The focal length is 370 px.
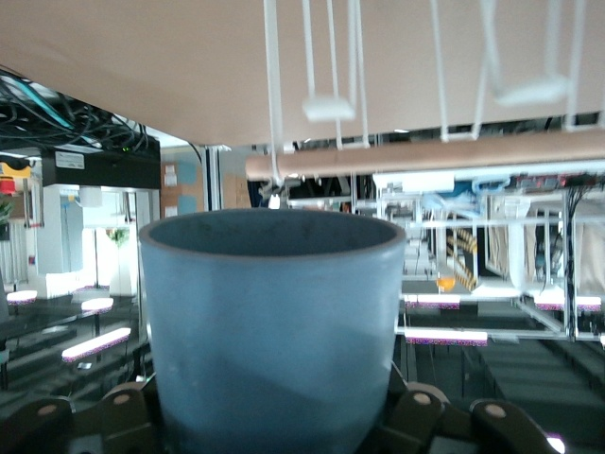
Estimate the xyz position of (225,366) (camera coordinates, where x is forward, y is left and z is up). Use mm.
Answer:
(82, 18, -30)

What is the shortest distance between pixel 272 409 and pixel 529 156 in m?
0.165

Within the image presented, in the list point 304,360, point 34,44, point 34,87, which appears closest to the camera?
point 304,360

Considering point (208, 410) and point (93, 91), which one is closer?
point (208, 410)

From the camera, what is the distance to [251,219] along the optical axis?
141mm

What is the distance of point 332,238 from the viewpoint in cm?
14.0

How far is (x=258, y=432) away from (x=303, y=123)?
2.368 feet

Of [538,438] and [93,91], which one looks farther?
[93,91]

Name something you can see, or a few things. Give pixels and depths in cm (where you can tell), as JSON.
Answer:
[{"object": "rod", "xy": [425, 156], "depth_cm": 18.2}, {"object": "prongs", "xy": [330, 106]}, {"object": "cup", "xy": [269, 323], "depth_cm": 7.9}]

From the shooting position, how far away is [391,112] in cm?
69.5

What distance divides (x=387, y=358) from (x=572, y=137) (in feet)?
0.472

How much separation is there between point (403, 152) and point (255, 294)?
0.437 feet

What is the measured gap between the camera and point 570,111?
0.660m

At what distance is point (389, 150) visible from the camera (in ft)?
0.608

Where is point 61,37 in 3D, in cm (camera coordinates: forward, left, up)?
(38.4, 25.8, 20.5)

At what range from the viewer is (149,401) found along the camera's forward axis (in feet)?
0.381

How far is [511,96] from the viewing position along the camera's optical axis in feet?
1.923

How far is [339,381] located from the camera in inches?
3.43
